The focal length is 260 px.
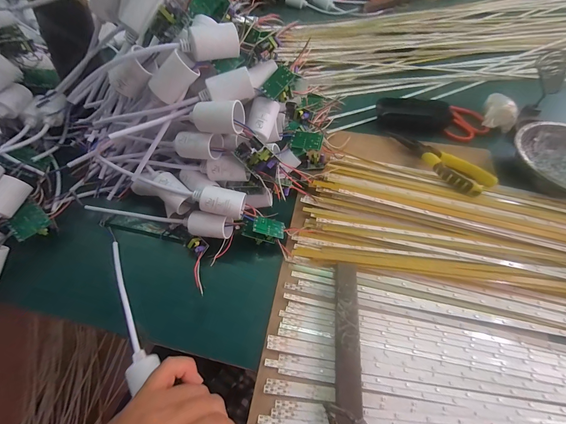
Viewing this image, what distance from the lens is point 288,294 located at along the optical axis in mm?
271

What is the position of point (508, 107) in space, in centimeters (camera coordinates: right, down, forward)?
(33.1, -15.3, 38.7)

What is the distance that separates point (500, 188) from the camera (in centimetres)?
34.0

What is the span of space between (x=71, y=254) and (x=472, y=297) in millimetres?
469

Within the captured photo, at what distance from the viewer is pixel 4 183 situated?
0.995ft

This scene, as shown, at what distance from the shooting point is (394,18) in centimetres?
60.9

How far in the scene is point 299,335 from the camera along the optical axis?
0.251m

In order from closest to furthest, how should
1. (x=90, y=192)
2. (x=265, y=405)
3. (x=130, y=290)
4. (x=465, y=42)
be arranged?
(x=265, y=405), (x=130, y=290), (x=90, y=192), (x=465, y=42)

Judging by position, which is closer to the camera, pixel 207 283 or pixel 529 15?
pixel 207 283

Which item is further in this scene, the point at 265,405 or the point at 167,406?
the point at 265,405

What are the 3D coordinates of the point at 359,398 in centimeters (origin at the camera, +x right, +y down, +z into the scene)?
(6.2, 15.2, 21.4)

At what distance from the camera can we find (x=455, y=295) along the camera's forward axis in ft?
0.880

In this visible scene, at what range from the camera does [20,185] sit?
31.9 centimetres

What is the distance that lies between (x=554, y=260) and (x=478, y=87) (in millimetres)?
337

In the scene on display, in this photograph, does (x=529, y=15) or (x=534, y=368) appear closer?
(x=534, y=368)

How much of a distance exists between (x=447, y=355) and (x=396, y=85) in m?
0.435

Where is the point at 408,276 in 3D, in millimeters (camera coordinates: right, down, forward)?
(133, 69, 278)

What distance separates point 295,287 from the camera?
277 mm

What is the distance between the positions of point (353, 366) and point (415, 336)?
7.2 centimetres

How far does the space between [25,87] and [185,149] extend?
0.910 feet

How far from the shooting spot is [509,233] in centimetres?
28.9

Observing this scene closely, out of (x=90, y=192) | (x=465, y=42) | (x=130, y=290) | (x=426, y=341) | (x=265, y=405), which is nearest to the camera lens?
(x=265, y=405)

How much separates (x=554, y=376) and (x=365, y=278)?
17.5 cm
